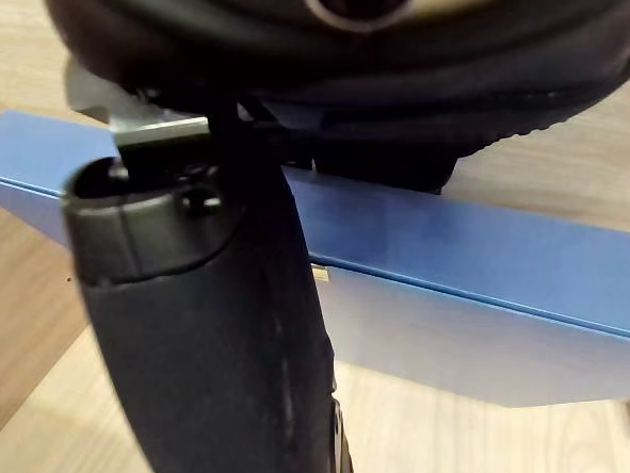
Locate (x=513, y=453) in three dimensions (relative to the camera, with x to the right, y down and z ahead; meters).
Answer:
(0.141, 0.155, 0.219)

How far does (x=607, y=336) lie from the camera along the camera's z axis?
8.7cm

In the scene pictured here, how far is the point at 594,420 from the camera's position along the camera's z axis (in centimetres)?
22.5

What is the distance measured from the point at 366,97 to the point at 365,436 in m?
0.255

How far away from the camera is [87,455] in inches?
9.45

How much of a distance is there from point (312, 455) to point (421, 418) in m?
0.213

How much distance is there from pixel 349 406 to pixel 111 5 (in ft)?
0.887

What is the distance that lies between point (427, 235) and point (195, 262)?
0.078 meters

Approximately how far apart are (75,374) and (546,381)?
13.57 inches

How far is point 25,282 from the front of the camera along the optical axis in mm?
256

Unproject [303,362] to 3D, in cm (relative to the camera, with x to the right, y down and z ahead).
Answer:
(-0.2, 2.5, 6.3)

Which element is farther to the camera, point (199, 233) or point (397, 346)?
point (397, 346)

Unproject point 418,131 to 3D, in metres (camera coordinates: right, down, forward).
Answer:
(0.020, -0.020, 0.061)

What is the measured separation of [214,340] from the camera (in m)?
0.048

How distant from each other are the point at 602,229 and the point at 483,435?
20.1 centimetres

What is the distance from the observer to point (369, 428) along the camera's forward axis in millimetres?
240

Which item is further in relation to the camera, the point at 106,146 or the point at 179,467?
the point at 106,146

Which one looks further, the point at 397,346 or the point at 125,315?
the point at 397,346

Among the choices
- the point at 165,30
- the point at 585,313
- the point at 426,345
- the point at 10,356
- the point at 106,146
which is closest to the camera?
the point at 165,30

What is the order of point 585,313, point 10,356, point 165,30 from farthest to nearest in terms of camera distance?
point 10,356 → point 585,313 → point 165,30

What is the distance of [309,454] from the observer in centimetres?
6.5

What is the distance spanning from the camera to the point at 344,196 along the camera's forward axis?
11.3 cm

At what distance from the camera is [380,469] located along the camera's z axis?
0.223 m
